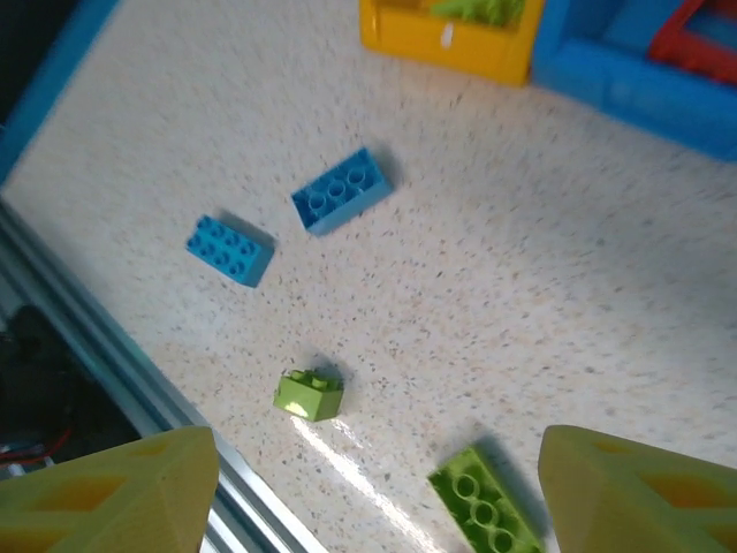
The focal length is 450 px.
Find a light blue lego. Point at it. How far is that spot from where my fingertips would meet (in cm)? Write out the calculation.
Where the fingertips would meet: at (376, 448), depth ≈ 9.3 cm
Light blue lego: at (354, 184), depth ≈ 30.3 cm
Forward = object depth - fingertip depth = 30.3 - 9.3 = 21.0 cm
Right of the fingertips ≈ -1.2 cm
Down from the fingertips ≈ -9.9 cm
Total distance = √(forward² + right² + down²) = √(21.0² + (-1.2)² + (-9.9)²) = 23.2 cm
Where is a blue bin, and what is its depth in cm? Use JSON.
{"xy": [590, 57], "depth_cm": 22.8}
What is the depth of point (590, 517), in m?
0.074
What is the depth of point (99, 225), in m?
0.415
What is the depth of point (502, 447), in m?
0.261
